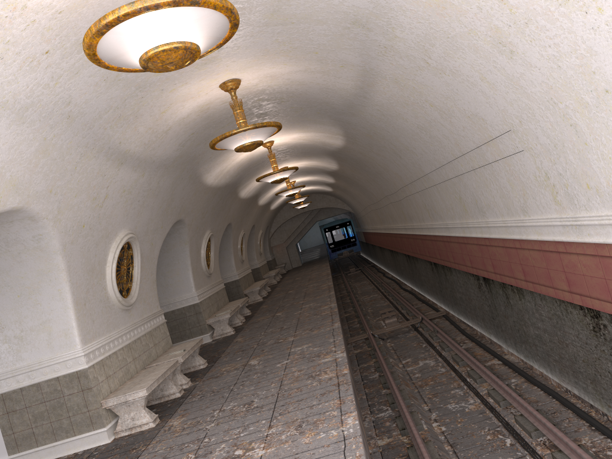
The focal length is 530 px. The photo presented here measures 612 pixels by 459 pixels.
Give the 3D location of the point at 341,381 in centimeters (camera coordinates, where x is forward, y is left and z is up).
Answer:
(623, -42, -179)

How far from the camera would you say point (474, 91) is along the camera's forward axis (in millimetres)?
5275

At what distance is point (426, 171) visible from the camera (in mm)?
9379

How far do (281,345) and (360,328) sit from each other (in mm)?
4986

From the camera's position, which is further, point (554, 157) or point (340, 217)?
point (340, 217)

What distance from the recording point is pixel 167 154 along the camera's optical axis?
27.2 ft

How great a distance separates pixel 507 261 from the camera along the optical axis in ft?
23.5

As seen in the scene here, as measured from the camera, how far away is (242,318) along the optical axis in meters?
14.4

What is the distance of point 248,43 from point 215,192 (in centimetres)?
745

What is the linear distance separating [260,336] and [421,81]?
22.7ft

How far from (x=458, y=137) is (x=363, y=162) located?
22.8 feet

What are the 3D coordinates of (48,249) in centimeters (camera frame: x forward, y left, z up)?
(622, 302, -23)

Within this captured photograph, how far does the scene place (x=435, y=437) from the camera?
651 cm

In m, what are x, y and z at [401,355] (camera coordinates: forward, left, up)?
(10.81, -1.94, -2.57)

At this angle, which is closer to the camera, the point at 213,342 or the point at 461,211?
the point at 461,211

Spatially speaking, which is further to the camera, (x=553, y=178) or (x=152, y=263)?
(x=152, y=263)

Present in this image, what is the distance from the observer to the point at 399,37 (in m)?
5.16

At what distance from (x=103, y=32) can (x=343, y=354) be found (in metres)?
5.58

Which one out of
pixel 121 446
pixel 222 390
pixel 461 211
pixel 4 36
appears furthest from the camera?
pixel 461 211

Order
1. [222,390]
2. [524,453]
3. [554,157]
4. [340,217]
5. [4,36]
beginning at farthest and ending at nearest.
[340,217] → [222,390] → [524,453] → [554,157] → [4,36]

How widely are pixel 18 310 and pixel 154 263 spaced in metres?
3.40

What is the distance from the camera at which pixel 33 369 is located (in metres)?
6.65

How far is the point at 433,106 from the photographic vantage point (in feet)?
21.2
